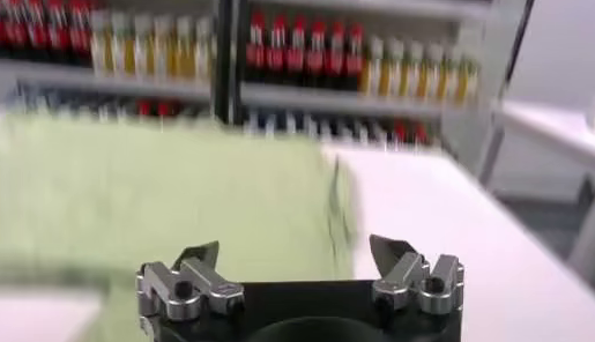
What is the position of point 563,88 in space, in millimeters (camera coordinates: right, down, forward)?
(1504, -468, 2185)

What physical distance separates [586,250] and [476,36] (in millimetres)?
896

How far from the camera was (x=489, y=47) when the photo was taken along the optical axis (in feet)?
4.381

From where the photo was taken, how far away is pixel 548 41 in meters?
2.030

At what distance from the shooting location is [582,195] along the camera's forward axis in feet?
6.937

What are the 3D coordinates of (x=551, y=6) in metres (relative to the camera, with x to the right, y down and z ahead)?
(1.287, -0.834, 1.946)

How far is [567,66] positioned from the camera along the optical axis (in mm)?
2108

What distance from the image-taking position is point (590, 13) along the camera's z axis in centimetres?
199.0

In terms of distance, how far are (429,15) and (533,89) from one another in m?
1.209

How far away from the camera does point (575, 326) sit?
264mm

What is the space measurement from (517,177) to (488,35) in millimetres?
971

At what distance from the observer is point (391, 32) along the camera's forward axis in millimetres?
1333

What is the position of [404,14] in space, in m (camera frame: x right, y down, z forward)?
(0.373, -0.544, 1.329)

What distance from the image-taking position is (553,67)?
210.3cm

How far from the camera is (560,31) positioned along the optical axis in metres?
2.017
